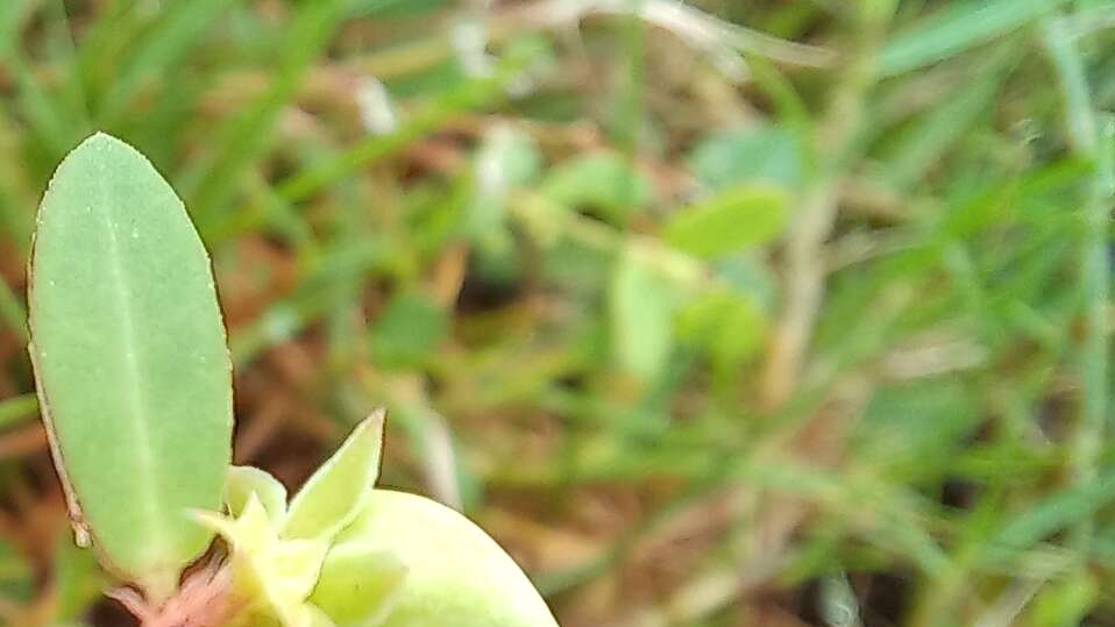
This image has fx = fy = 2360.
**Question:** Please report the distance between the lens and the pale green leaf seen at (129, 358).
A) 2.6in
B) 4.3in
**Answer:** A

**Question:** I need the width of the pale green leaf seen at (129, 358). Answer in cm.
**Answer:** 0.5cm

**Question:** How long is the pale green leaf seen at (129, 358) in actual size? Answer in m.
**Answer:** 0.013m

